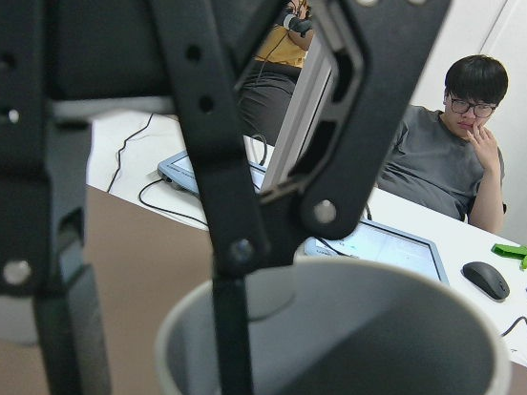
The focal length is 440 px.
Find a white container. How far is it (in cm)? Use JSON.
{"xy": [369, 348], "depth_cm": 14.5}
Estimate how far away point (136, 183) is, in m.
0.89
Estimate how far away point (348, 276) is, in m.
0.14
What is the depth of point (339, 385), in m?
0.15
